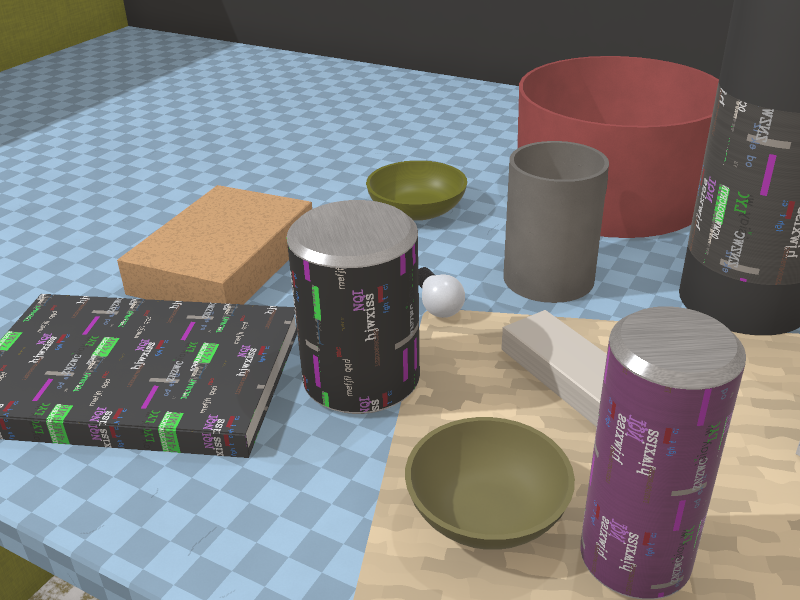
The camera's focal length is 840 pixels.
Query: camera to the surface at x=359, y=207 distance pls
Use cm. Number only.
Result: 49.1
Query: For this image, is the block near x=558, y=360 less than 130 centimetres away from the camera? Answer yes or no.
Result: Yes
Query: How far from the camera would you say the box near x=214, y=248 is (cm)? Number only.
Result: 61.5
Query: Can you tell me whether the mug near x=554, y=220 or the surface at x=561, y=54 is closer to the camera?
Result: mug near x=554, y=220
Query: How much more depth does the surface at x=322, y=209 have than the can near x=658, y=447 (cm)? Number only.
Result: 15.4
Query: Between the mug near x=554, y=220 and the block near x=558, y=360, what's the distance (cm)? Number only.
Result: 10.5
